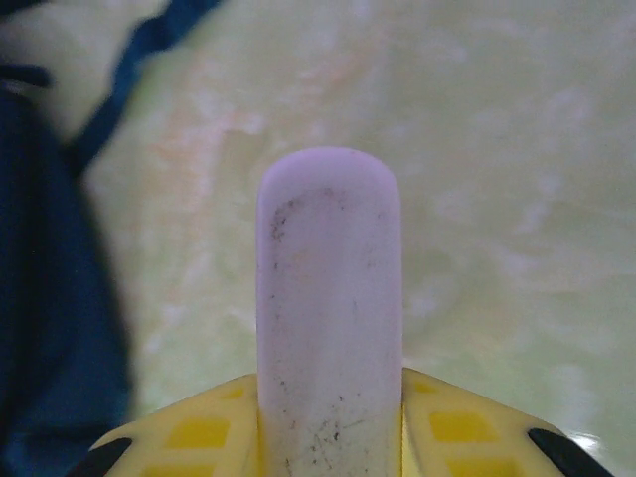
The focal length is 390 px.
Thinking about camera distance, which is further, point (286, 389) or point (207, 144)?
point (207, 144)

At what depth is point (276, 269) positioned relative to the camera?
71 millimetres

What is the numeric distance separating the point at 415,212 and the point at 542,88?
0.059m

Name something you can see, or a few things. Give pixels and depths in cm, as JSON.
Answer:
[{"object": "lilac bar", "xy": [328, 298], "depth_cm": 7.0}]

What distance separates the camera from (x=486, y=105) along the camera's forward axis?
138mm

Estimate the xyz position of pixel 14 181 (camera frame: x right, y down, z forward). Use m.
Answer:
(-0.161, -0.030, 0.201)

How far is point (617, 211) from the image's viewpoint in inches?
4.80

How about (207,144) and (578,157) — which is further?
(207,144)

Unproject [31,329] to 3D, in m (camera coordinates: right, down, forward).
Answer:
(-0.147, 0.046, 0.194)

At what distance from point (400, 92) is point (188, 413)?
133 millimetres

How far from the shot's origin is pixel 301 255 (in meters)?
0.071

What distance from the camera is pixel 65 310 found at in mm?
205

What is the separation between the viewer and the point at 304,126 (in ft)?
0.558

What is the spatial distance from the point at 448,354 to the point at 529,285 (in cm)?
3.8

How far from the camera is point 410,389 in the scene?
0.256 feet

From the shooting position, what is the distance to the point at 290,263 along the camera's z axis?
71 millimetres

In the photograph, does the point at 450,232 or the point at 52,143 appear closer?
the point at 450,232

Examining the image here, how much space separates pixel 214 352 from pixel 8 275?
0.352ft
